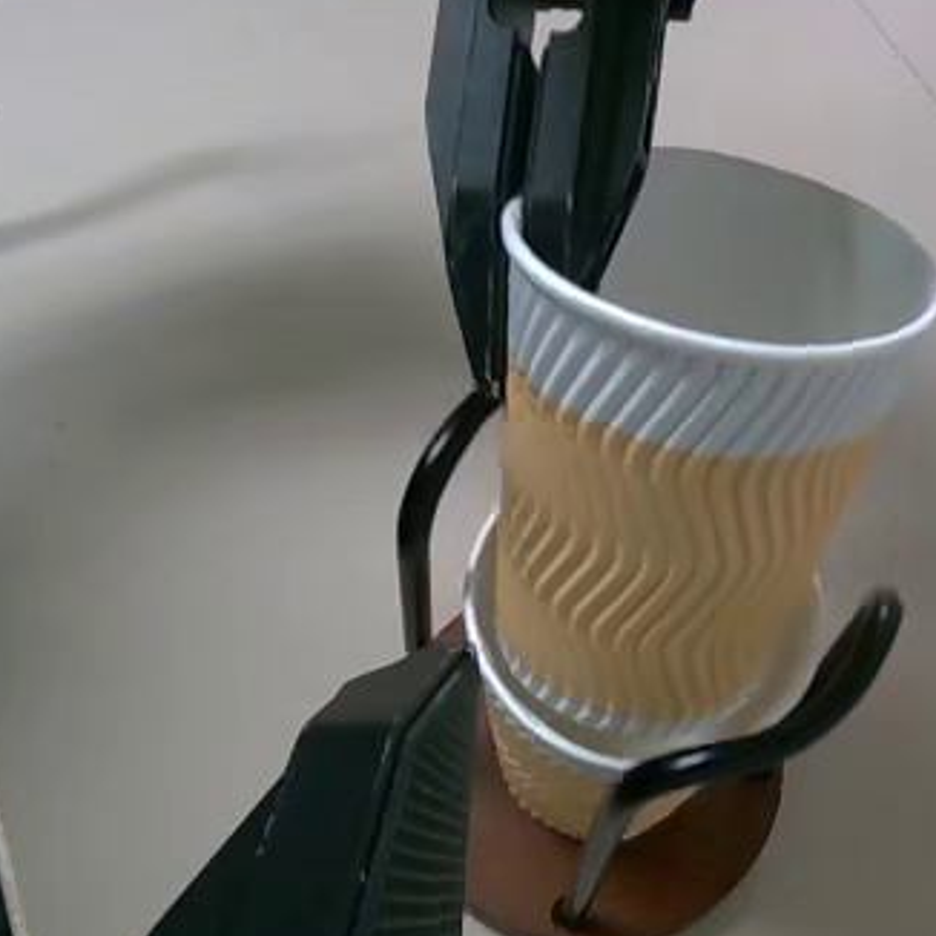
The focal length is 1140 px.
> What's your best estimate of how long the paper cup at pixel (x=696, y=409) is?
about 10 centimeters
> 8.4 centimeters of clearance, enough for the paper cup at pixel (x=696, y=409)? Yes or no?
yes
